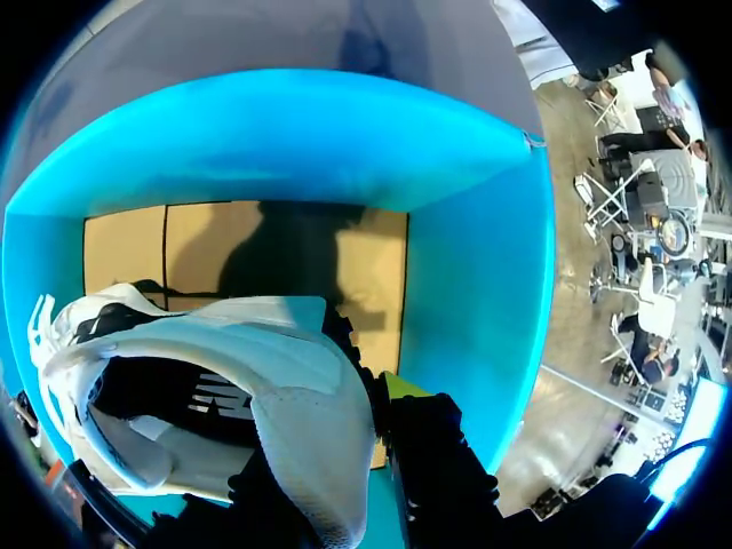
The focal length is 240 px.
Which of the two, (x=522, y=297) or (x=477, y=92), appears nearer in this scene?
(x=522, y=297)

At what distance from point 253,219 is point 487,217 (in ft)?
0.531

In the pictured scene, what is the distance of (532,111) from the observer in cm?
23.2

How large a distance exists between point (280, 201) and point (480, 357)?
0.172 metres

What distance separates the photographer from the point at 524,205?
7.8cm

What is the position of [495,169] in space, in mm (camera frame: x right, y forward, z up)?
(58, 87, 49)

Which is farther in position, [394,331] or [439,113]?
[394,331]

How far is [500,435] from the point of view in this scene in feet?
0.268

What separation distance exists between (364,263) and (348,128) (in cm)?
12.8

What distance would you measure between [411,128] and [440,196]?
7.5 cm

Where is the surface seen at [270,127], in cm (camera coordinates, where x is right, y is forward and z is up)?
(-3.3, 6.9, 5.4)

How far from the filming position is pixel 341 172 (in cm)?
11.5

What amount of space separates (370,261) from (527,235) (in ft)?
0.429

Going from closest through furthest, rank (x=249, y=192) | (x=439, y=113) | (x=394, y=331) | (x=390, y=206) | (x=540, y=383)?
1. (x=439, y=113)
2. (x=249, y=192)
3. (x=390, y=206)
4. (x=394, y=331)
5. (x=540, y=383)

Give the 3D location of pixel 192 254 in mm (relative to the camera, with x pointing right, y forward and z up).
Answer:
(-141, 162, 21)

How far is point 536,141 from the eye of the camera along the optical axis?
0.063 m

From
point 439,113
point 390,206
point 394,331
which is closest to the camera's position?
point 439,113

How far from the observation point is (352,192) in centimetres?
15.1

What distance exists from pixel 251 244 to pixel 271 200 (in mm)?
38

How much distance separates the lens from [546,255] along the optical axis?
7.0 cm

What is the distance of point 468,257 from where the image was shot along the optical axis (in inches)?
4.71

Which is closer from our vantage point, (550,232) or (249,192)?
(550,232)

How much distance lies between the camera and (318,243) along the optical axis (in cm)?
18.4
